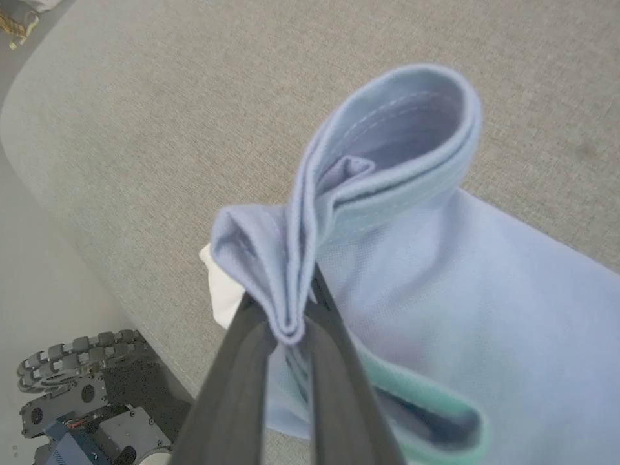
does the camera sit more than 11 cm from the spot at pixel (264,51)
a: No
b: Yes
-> b
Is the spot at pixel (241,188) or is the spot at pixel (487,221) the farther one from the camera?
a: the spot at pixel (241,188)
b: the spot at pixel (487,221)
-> a
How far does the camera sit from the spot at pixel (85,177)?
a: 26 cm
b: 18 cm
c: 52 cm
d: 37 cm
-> a
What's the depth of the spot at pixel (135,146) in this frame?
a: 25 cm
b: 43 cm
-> a
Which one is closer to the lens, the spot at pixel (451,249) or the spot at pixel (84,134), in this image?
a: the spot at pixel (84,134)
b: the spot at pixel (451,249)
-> b
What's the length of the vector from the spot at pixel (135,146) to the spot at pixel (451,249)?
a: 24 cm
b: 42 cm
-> a
